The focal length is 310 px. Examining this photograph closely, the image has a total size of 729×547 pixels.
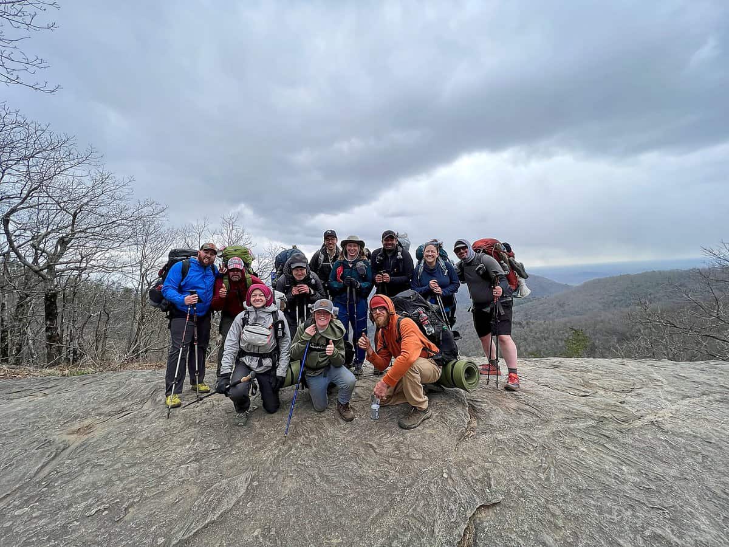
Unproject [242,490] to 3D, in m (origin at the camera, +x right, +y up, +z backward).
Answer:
(-1.32, -2.34, -3.31)

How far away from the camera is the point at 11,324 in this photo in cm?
1154

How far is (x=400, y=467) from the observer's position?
3578 mm

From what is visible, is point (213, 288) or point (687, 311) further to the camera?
point (687, 311)

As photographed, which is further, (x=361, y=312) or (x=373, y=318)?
(x=361, y=312)

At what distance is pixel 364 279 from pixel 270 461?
339 cm

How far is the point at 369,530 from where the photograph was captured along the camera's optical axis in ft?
9.30

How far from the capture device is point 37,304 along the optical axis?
12.4 metres

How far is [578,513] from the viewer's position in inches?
115

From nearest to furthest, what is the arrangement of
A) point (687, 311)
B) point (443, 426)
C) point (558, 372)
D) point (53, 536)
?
point (53, 536) < point (443, 426) < point (558, 372) < point (687, 311)

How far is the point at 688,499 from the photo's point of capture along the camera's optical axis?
312 cm

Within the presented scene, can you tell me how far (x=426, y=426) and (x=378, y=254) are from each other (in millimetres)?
3409

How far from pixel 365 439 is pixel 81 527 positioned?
2.98m

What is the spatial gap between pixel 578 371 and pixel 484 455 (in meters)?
5.13

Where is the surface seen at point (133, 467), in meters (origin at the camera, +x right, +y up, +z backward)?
(-2.80, -2.36, -3.73)

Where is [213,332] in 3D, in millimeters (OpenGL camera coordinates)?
(-9041, -3547, -18375)

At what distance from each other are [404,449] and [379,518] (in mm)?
1004

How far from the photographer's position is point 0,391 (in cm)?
688

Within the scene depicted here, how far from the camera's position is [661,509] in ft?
9.75

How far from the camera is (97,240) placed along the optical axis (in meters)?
11.5

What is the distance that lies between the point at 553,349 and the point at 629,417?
7386 cm

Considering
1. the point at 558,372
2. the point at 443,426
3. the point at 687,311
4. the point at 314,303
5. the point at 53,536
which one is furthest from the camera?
the point at 687,311

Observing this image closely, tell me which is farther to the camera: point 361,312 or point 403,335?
point 361,312
